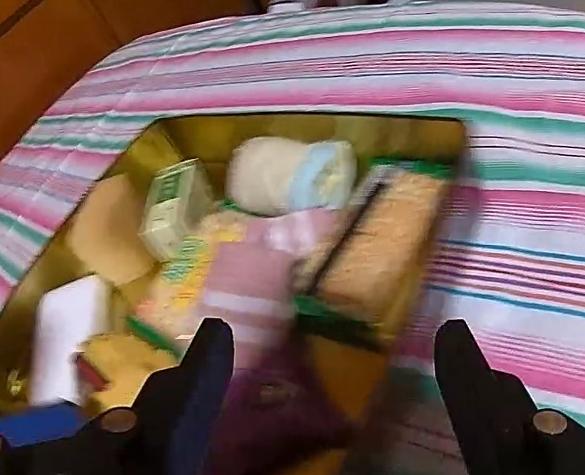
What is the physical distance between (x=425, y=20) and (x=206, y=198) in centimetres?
26.0

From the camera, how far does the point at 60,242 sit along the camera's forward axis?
335 mm

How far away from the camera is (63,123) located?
63.5cm

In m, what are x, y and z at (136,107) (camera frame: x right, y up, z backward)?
(-0.194, 0.157, -0.544)

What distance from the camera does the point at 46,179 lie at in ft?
1.744

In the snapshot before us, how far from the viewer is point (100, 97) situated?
62.9 centimetres

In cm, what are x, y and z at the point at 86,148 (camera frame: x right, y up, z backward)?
(-25.4, 10.5, -53.4)

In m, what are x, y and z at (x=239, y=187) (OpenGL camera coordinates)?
(-0.034, 0.031, -0.296)

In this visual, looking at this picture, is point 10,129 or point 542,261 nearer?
point 542,261

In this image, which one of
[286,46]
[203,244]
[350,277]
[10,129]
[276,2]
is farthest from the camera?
[10,129]

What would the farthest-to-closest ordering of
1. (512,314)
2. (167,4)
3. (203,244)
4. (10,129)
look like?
(167,4)
(10,129)
(203,244)
(512,314)

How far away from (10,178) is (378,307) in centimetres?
59.8

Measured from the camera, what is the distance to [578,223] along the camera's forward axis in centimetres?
21.4

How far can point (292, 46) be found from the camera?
0.470 m

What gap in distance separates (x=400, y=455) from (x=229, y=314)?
103 mm

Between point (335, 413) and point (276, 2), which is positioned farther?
point (276, 2)

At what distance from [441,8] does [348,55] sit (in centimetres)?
10.4

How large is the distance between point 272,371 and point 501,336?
10.8cm

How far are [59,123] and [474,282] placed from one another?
64.3 cm

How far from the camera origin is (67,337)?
11.27 inches

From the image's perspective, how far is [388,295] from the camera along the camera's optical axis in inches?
9.01

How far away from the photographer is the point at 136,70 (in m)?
0.633

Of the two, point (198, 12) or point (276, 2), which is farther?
point (198, 12)
